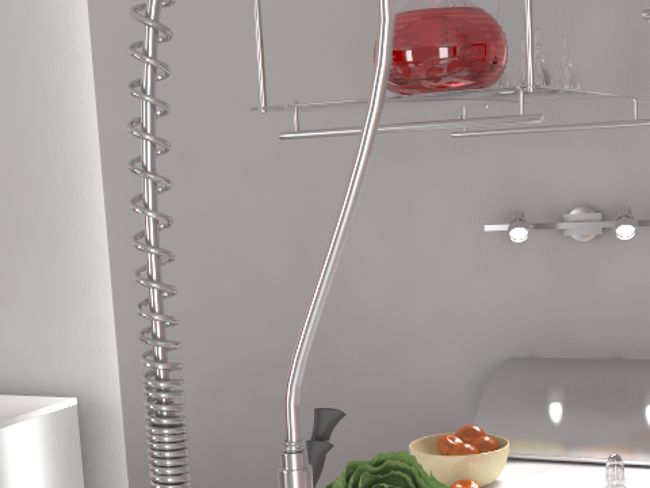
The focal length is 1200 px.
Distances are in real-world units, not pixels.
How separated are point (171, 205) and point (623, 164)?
48.0 inches

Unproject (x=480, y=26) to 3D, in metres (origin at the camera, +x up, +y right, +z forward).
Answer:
(0.33, 0.23, 1.84)

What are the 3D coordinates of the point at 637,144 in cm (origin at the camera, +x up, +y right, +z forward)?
(22, 70, 271)

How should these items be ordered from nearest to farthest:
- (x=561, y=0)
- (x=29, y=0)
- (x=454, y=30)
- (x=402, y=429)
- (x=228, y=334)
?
(x=454, y=30) < (x=561, y=0) < (x=402, y=429) < (x=228, y=334) < (x=29, y=0)

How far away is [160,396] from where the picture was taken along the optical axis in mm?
963

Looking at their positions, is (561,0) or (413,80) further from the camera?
(561,0)

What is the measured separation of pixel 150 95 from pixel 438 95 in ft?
2.80

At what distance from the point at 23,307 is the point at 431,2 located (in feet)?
7.53

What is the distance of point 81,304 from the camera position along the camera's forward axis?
3.69 meters

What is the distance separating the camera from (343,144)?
3.03m

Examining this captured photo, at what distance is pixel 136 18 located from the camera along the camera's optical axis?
0.94 metres

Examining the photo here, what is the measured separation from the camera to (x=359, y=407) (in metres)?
3.07

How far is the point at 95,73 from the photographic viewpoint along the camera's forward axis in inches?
131

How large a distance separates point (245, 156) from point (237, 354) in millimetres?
526

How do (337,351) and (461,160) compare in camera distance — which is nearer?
(461,160)

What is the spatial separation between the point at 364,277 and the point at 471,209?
0.33m

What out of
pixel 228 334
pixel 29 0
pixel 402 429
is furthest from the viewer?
pixel 29 0

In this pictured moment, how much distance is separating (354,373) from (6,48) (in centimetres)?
154

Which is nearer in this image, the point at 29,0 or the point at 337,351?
the point at 337,351

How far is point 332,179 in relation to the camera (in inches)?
120

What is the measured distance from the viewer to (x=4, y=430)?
335 centimetres

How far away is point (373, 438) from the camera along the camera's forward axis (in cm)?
306

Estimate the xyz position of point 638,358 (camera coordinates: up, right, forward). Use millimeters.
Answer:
(-264, 723, 2748)
